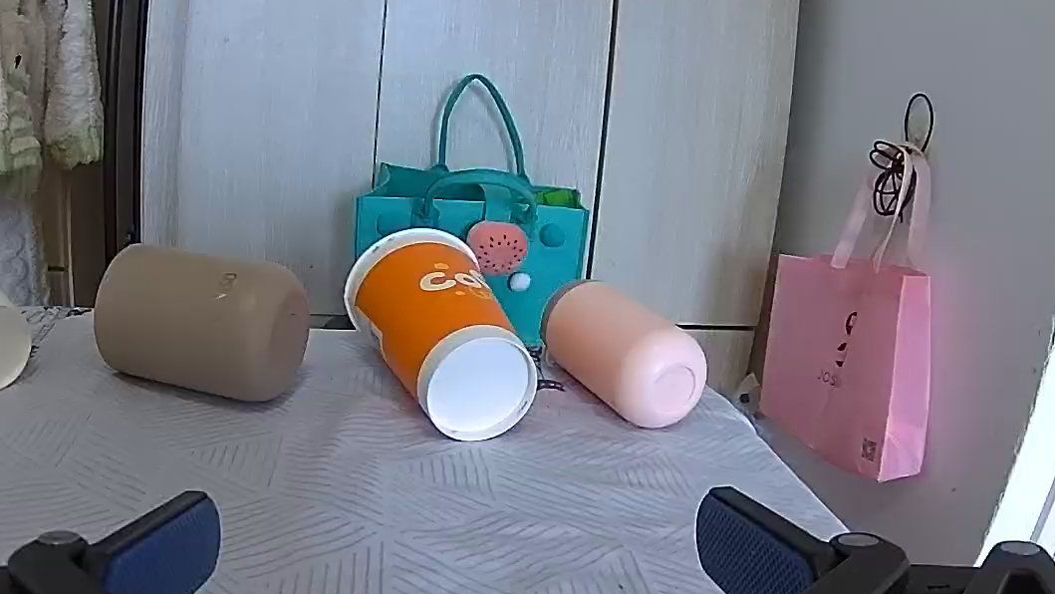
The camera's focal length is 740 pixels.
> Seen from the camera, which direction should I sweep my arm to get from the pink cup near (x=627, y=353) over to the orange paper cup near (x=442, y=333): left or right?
Left.
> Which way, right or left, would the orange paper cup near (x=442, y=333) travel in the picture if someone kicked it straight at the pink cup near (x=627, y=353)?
Right.
